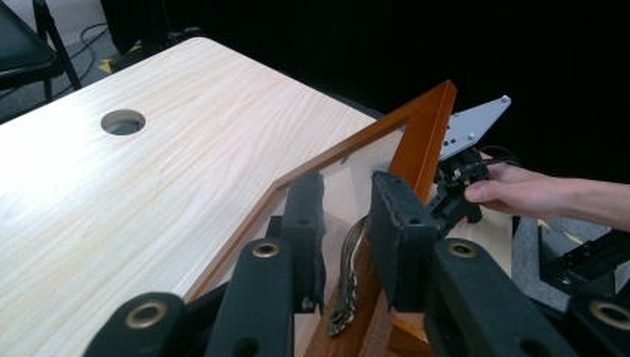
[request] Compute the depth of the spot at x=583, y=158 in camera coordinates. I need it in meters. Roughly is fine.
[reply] 0.61 m.
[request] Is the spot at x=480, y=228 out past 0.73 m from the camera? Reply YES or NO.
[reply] NO.
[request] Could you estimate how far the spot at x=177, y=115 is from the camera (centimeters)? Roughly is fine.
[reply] 44 cm.
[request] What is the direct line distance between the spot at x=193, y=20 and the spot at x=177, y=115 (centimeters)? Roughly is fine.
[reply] 85 cm.
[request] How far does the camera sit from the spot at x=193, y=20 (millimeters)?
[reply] 1116 mm.
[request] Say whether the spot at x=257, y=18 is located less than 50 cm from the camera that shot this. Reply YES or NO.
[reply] NO.
